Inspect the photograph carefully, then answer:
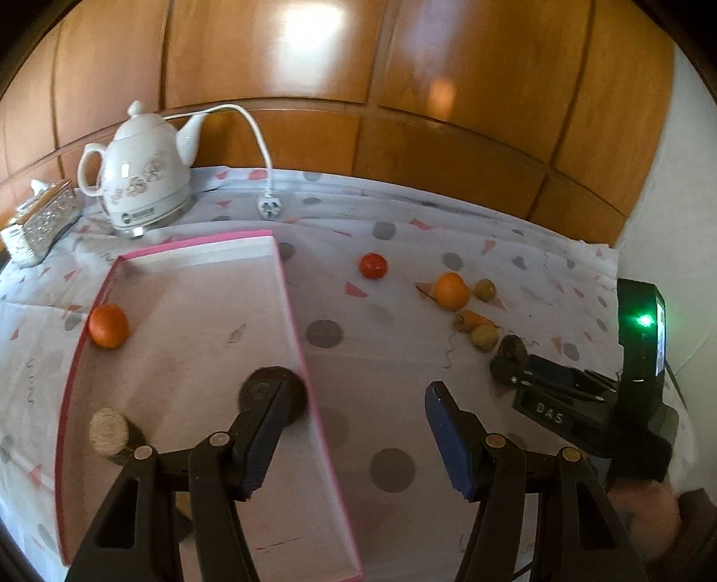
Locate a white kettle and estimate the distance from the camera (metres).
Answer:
[138,179], 0.241 metres

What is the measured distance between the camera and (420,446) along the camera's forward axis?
6.62 inches

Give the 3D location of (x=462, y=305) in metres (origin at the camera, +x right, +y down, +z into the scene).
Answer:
(0.110, -0.007, 0.269)

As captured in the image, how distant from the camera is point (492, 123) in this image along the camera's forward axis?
35.9 centimetres

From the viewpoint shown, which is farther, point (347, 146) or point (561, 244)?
point (561, 244)

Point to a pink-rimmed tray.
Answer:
(286,291)

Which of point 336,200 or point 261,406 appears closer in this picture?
point 261,406

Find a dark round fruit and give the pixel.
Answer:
(294, 396)

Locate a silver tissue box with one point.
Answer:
(40,224)

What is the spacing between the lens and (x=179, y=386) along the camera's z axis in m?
0.163

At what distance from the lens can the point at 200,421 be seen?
0.491 feet

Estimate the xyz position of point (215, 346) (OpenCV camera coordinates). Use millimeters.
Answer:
(-109, 27, 193)

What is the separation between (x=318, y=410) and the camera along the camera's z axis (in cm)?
17.5

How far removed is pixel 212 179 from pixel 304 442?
0.434 metres

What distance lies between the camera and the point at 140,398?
0.482 feet

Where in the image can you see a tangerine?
(108,325)

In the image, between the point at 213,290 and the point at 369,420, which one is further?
the point at 213,290

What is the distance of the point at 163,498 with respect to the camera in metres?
0.050

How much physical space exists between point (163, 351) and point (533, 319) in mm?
398

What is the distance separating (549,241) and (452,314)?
410mm

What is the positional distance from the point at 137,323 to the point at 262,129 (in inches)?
14.38

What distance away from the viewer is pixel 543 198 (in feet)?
1.497
